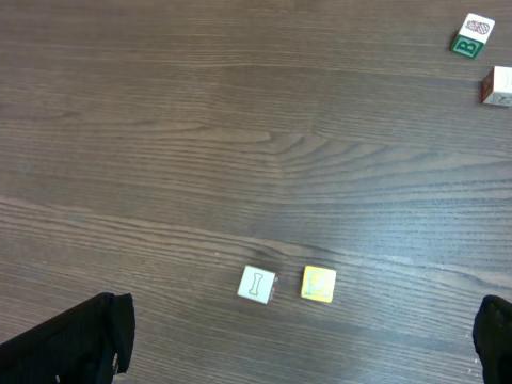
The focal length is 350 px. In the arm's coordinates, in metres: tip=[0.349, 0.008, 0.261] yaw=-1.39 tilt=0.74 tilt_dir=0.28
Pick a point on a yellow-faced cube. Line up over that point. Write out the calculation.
Yellow-faced cube: at (319, 276)
Where the gripper would land: (312, 298)
Error right in the picture ≈ 0.007 m
Error up in the picture ≈ 0.020 m
Picture right, in the arm's axes = (cos(yaw), sin(yaw)) = (cos(-1.39), sin(-1.39)) = (0.180, -0.984)
Picture up, in the arm's axes = (-sin(yaw), cos(yaw)) = (0.984, 0.180)
Move = error right * picture right + error up * picture up = 0.007 * (0.180, -0.984) + 0.020 * (0.984, 0.180) = (0.021, -0.003) m
Goal = tip + move = (0.349, 0.008) + (0.021, -0.003) = (0.370, 0.005) m
Length of the move = sqrt(0.021^2 + (-0.003)^2) = 0.021 m
Lined up before the move (within 0.02 m)? 0.021 >= 0.02, so no
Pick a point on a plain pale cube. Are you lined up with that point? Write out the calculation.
Plain pale cube: at (505, 80)
Where the gripper would land: (312, 298)
Error right in the picture ≈ 0.201 m
Error up in the picture ≈ 0.216 m
Picture right, in the arm's axes = (cos(yaw), sin(yaw)) = (cos(-1.39), sin(-1.39)) = (0.180, -0.984)
Picture up, in the arm's axes = (-sin(yaw), cos(yaw)) = (0.984, 0.180)
Move = error right * picture right + error up * picture up = 0.201 * (0.180, -0.984) + 0.216 * (0.984, 0.180) = (0.249, -0.159) m
Goal = tip + move = (0.349, 0.008) + (0.249, -0.159) = (0.598, -0.151) m
Length of the move = sqrt(0.249^2 + (-0.159)^2) = 0.295 m
Lined up (within 0.02 m)? 0.295 >= 0.02, so no
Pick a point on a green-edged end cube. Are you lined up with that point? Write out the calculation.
Green-edged end cube: at (466, 47)
Where the gripper would land: (312, 298)
Error right in the picture ≈ 0.176 m
Error up in the picture ≈ 0.271 m
Picture right, in the arm's axes = (cos(yaw), sin(yaw)) = (cos(-1.39), sin(-1.39)) = (0.180, -0.984)
Picture up, in the arm's axes = (-sin(yaw), cos(yaw)) = (0.984, 0.180)
Move = error right * picture right + error up * picture up = 0.176 * (0.180, -0.984) + 0.271 * (0.984, 0.180) = (0.298, -0.124) m
Goal = tip + move = (0.349, 0.008) + (0.298, -0.124) = (0.647, -0.116) m
Length of the move = sqrt(0.298^2 + (-0.124)^2) = 0.323 m
Lined up (within 0.02 m)? 0.323 >= 0.02, so no
